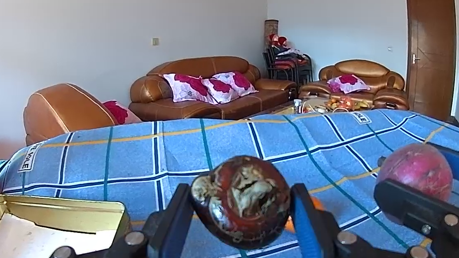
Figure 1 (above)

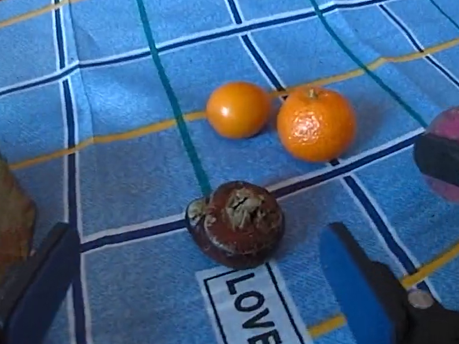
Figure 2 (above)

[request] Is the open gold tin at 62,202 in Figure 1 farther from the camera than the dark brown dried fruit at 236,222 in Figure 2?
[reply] yes
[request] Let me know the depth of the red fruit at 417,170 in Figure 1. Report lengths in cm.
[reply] 10.8
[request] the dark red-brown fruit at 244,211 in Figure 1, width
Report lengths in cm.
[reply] 4.0
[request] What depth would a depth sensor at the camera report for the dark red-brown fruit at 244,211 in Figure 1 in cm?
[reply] 9.5
